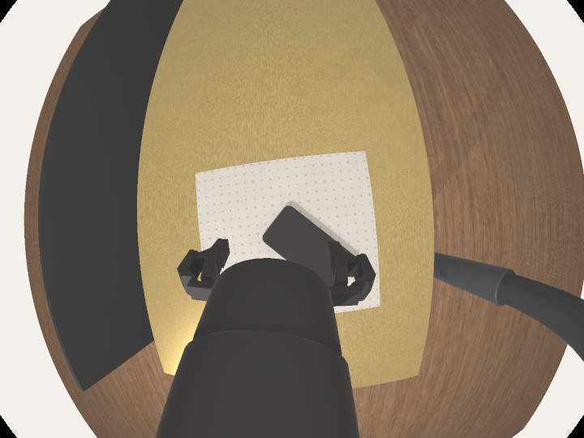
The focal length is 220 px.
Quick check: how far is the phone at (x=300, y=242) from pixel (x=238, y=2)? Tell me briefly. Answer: I get 67.0 centimeters.
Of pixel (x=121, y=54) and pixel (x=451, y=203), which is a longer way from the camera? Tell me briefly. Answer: Pixel (x=451, y=203) is deeper.
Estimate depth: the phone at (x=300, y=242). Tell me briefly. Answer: 35.5 centimeters or so.
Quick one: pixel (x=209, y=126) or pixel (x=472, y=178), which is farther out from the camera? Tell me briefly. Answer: Pixel (x=472, y=178) lies farther out.
